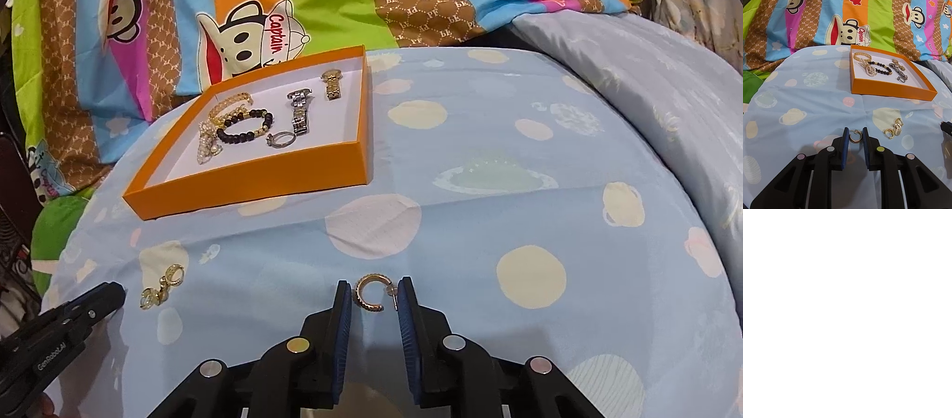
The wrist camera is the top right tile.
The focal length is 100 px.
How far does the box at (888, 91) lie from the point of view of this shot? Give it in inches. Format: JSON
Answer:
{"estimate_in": 7}
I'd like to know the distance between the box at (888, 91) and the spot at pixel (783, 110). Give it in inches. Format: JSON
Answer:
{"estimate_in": 7}
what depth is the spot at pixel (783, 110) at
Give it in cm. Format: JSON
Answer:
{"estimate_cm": 14}
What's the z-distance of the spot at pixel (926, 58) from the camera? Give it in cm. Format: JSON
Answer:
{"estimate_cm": 37}
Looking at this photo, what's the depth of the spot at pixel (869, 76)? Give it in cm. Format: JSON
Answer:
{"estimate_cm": 22}
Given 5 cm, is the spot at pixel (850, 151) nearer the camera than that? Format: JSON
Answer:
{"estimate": false}
